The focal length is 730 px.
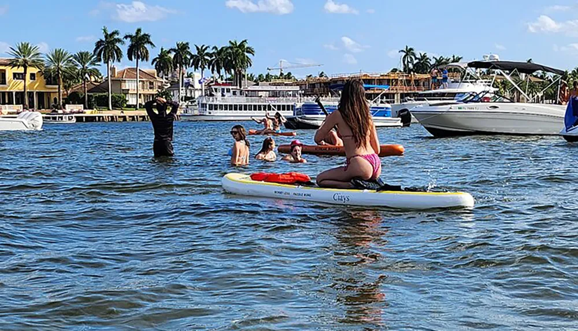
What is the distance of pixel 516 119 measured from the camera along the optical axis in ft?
86.5

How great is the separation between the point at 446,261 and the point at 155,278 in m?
2.61

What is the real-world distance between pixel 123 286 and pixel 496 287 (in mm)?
2963

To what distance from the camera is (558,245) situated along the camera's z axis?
7.20 meters

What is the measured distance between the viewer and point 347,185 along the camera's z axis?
958 centimetres

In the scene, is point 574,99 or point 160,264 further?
point 574,99

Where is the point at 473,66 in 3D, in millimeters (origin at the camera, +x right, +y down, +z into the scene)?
(7844, -4198, 30906)

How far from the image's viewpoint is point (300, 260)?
671 centimetres

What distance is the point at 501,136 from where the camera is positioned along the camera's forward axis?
26.5 meters

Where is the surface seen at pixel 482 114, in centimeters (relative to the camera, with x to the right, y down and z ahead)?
(705, -185, 2652)

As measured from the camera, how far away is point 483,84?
147 ft

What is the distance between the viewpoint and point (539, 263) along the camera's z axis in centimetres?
650

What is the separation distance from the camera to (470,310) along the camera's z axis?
5145mm

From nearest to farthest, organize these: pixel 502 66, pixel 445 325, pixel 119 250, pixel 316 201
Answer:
pixel 445 325 → pixel 119 250 → pixel 316 201 → pixel 502 66

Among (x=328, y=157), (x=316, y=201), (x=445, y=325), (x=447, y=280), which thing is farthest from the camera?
(x=328, y=157)

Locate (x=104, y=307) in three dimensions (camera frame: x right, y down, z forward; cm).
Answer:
(-134, 103, 528)

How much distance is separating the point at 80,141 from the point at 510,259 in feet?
91.1

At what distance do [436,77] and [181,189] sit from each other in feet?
204

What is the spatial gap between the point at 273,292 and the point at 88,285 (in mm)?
1508

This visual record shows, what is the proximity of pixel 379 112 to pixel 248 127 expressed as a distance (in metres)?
12.2

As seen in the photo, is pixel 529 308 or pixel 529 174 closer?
pixel 529 308

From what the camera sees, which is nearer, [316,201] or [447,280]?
[447,280]

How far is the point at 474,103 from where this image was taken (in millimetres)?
26641
